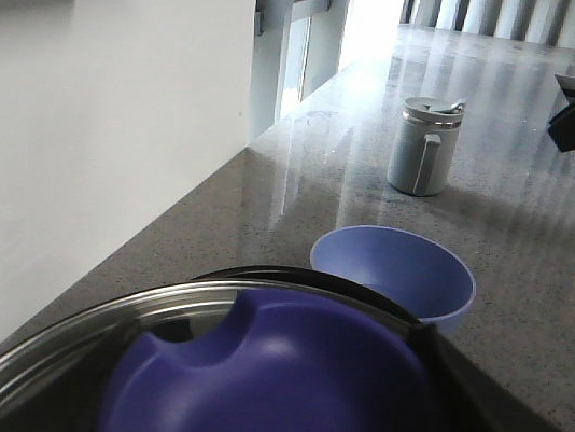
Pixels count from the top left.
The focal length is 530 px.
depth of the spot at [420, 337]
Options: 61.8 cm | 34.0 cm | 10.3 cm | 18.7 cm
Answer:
10.3 cm
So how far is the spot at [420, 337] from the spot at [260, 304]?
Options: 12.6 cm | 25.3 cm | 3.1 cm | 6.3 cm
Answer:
3.1 cm
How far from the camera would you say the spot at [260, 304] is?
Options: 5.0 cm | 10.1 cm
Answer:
10.1 cm
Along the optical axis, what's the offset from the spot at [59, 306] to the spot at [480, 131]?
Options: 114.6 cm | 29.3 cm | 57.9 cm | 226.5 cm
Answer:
57.9 cm
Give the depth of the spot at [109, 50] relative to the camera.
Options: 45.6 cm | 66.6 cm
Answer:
45.6 cm
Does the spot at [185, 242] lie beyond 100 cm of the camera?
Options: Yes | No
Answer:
No
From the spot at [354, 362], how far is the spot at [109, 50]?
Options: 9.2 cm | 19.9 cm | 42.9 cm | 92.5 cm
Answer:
42.9 cm
